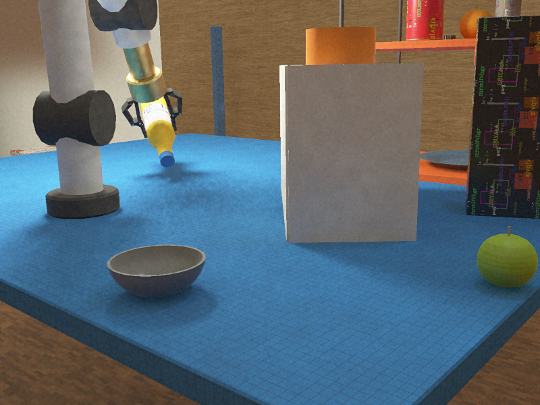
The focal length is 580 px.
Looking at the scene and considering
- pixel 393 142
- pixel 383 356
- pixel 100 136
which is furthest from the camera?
pixel 100 136

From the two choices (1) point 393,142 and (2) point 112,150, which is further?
(2) point 112,150

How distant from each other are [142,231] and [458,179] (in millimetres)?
634

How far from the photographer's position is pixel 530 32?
83.8 cm

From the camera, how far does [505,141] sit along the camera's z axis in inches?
34.66

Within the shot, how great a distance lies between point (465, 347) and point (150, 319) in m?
0.288

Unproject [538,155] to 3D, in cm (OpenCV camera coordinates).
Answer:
(40.1, -7.0, 87.2)

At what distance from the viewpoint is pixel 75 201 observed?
0.928 m

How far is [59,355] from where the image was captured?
231.9 centimetres

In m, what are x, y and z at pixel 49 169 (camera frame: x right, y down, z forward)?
(-0.529, -0.079, 1.401)

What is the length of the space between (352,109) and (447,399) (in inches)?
15.86

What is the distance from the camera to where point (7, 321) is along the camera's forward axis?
103.81 inches

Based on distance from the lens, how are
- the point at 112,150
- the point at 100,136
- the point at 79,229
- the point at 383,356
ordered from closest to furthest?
1. the point at 383,356
2. the point at 79,229
3. the point at 100,136
4. the point at 112,150

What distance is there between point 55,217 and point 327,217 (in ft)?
1.487

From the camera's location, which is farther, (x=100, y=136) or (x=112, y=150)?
(x=112, y=150)

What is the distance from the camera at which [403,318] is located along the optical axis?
1.813ft

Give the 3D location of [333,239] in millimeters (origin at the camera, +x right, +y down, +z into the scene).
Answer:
(86, 50, 793)

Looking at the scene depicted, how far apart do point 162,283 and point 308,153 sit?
282 millimetres

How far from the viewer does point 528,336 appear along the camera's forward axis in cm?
241.0

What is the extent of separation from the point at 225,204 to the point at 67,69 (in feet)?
1.101

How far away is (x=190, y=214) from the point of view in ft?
3.124

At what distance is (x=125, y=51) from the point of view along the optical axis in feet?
3.760

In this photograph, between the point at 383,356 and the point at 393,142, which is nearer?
the point at 383,356
